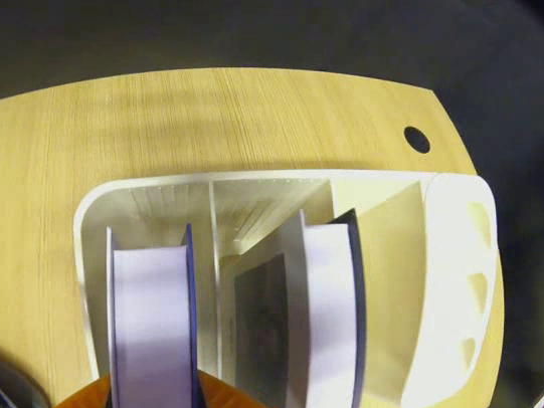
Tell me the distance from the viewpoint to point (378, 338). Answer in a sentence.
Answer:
The depth is 295 millimeters.
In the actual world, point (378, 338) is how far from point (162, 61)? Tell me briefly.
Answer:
approx 491 millimeters
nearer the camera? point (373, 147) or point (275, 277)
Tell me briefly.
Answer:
Looks like point (275, 277).
